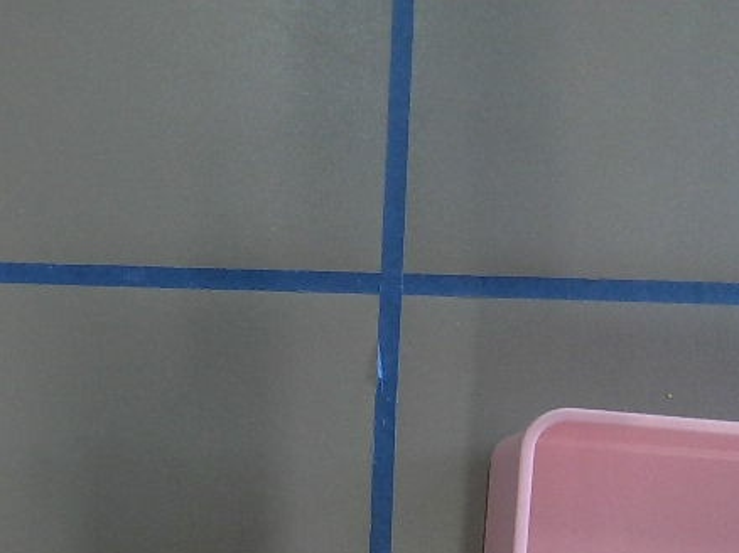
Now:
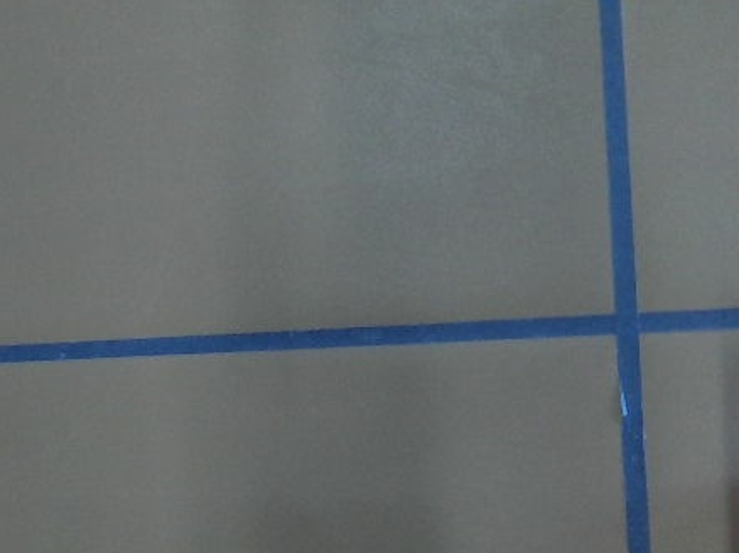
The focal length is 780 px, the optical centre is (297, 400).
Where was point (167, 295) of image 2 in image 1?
out of view
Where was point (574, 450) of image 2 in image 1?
[328, 410]
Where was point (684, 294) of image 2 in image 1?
[447, 258]
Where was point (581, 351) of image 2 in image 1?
[343, 309]
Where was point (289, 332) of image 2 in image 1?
[46, 265]
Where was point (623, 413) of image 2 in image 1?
[378, 375]
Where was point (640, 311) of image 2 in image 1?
[404, 271]
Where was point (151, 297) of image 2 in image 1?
out of view
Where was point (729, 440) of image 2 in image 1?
[477, 409]
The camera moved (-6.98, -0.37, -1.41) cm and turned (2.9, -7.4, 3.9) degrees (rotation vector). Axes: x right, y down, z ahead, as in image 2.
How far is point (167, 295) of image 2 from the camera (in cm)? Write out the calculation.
In image 1: out of view, so can't triangulate
Estimated depth: about 41.4 cm
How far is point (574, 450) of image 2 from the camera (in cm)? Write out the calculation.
In image 1: (328, 410)
Lens distortion: small
With the camera's turn undone = (328, 410) rotated by (-2.9, 7.4, -3.9) degrees = (432, 444)
Parallax in x = 432 - 574 = -142 px
Pixels from centre = 432 - 297 = 135 px
Depth = (focal length * move right - pixels from centre * move ahead) / parallax = (780 * (-6.98) - 135 * (-1.41)) / (-142) = (-5444.4 - (-190.35)) / (-142) = -5254.05 / (-142) = 37.0 cm
